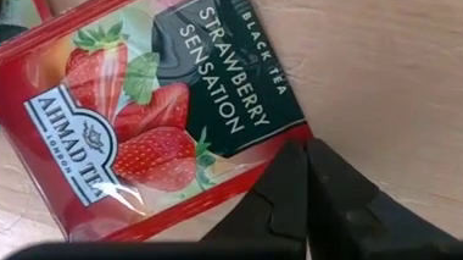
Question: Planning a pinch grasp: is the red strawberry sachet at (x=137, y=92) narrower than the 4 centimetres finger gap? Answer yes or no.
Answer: No

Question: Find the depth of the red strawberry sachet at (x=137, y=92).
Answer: In camera coordinates, the red strawberry sachet at (x=137, y=92) has a depth of 10.0 centimetres.

